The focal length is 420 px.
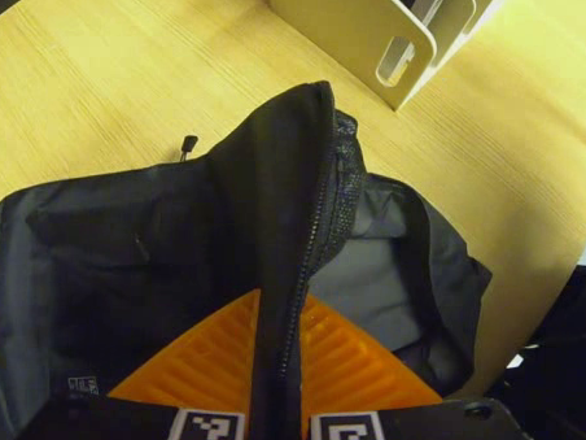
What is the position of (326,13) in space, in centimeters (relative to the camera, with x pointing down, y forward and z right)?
(-23.6, 37.3, 3.6)

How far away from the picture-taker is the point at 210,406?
3.41 inches

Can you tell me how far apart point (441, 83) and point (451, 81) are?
0.016 meters

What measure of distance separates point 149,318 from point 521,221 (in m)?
0.406

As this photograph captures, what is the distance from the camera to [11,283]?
0.292 m

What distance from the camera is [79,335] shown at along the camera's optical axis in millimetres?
315

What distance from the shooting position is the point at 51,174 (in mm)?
380

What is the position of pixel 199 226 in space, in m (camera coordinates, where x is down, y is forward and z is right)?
(0.008, 0.350, -0.080)

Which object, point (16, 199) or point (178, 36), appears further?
point (178, 36)

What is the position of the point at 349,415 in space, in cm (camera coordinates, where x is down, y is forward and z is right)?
(4.7, 7.8, 1.2)

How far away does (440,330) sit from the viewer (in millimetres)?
365

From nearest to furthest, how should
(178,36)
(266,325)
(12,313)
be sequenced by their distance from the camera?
1. (266,325)
2. (12,313)
3. (178,36)

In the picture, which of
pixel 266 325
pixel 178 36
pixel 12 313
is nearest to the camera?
pixel 266 325

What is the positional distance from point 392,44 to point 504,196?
0.234 m

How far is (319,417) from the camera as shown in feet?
0.260

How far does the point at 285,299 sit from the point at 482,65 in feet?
1.587

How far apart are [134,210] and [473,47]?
469 millimetres

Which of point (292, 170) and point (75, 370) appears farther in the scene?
point (75, 370)

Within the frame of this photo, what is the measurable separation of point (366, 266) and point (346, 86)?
0.224 metres

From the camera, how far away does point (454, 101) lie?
1.471ft

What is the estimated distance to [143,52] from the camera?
16.24 inches

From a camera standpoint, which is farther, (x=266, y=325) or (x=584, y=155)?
(x=584, y=155)

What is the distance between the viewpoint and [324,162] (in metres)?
0.143
